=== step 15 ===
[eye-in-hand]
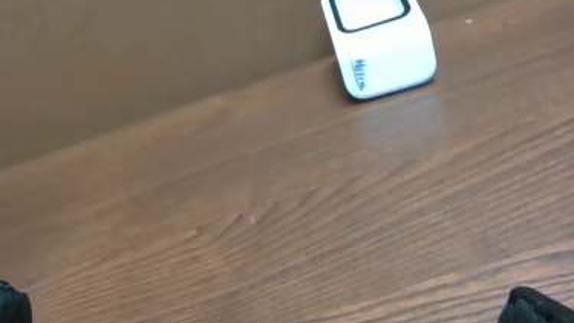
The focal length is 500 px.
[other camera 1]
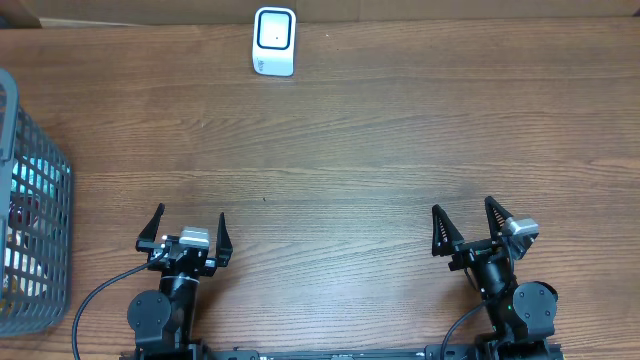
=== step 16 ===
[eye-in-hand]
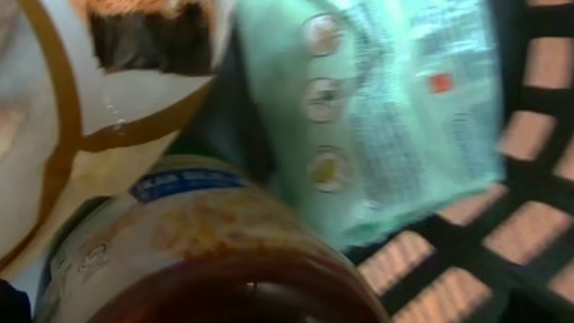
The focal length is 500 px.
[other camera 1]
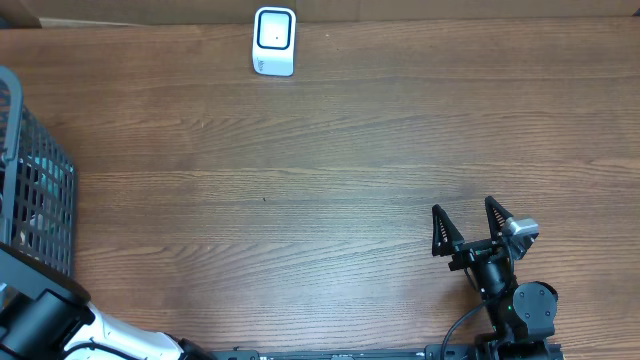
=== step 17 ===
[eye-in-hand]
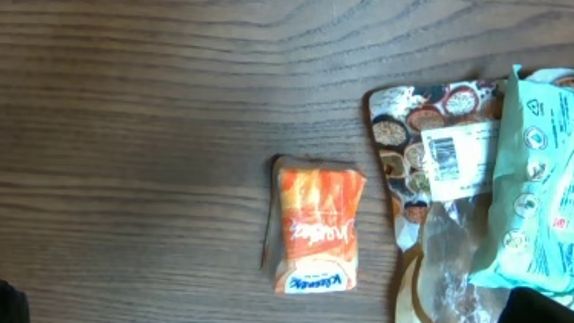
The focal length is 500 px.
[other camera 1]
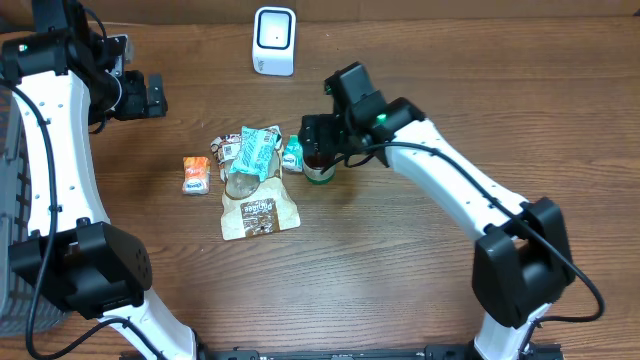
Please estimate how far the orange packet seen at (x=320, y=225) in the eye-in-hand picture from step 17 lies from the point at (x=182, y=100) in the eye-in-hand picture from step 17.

Just about 10.7 centimeters.

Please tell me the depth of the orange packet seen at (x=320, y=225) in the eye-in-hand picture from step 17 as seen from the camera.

I'd estimate 27.8 centimeters.

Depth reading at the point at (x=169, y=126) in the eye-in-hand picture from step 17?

I'd estimate 28.9 centimeters.

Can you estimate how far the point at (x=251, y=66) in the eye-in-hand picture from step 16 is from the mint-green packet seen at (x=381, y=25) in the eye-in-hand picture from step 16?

Looks like 3.9 centimeters.

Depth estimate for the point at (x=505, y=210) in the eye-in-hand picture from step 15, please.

Looks like 32.9 centimeters.

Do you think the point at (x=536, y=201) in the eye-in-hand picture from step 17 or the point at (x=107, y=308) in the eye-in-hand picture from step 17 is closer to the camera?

The closer one is the point at (x=536, y=201) in the eye-in-hand picture from step 17.

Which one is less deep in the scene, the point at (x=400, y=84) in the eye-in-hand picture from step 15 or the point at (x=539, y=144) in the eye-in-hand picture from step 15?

The point at (x=539, y=144) in the eye-in-hand picture from step 15 is closer.

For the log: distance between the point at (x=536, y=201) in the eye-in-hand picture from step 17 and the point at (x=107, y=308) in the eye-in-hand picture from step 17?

Around 25.2 centimeters.

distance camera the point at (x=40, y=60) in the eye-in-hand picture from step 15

Somewhere near 60.1 centimeters.

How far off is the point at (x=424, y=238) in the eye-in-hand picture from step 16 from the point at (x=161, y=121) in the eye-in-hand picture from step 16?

Straight line: 10.0 centimeters.

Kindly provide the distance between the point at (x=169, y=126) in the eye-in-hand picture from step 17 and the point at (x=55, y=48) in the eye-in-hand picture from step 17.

They're about 7.8 centimeters apart.

